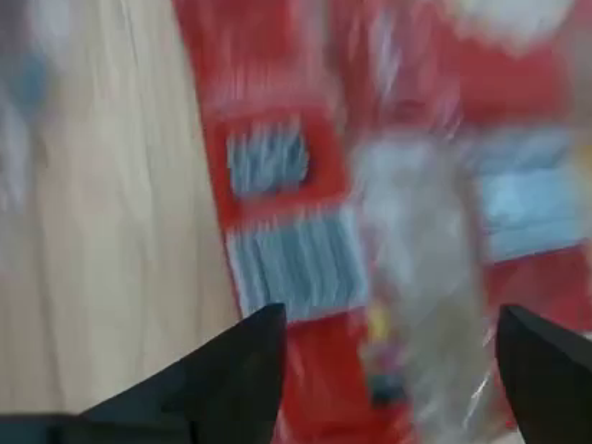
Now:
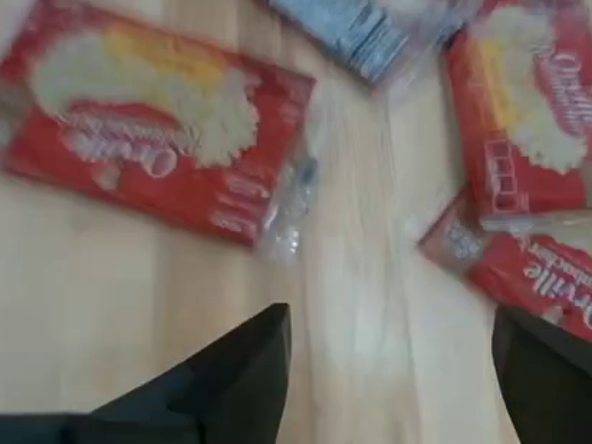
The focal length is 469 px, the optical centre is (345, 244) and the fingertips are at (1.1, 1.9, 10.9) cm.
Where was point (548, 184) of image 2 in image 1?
[493, 75]
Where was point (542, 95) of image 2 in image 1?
out of view
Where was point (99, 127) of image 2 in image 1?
out of view
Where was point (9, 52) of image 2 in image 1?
out of view
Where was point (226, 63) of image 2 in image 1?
out of view
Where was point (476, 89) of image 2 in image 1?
out of view
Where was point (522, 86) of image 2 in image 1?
out of view
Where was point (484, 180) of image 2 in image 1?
[368, 73]
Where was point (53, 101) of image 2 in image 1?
out of view
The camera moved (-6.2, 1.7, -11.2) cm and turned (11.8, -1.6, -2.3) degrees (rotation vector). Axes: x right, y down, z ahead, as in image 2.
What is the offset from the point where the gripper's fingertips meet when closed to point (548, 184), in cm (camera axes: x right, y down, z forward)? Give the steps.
Same point in image 1: (493, 75)
Lens distortion: small
Without the rotation = (493, 75) rotated by (-11.8, 1.6, 2.3) degrees = (504, 183)
Shift in x = 504 − 548 = -44 px
Pixels from centre = 504 − 345 = 159 px
Depth = (focal length × move right − pixels from centre × move ahead) / shift = (469 × (-6.2) − 159 × (-11.2)) / (-44) = (-2907.8 − (-1780.8)) / (-44) = -1127 / (-44) = 25.6 cm
Right of the camera = (x − centre x) × depth / focal length = (548 − 345) × 25.6 / 469 = 11.1 cm
Down from the camera = (y − centre y) × depth / focal length = (184 − 244) × 25.6 / 469 = -3.3 cm
From the fingertips = (right, down, depth) − fingertips = (11.1, -3.3, 25.6) − (1.1, 1.9, 10.9) = (10.0, -5.2, 14.7) cm
Between the fingers? no
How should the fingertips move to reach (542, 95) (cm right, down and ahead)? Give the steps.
Same point in image 1: out of view, so can't triangulate
Estimated depth ≈ 27.2 cm
Right of the camera ≈ 11.6 cm
Down from the camera ≈ -8.7 cm
From the fingertips = (right, down, depth) − fingertips = (11.6, -8.7, 27.2) − (1.1, 1.9, 10.9) = (10.5, -10.6, 16.3) cm
Between the fingers? no
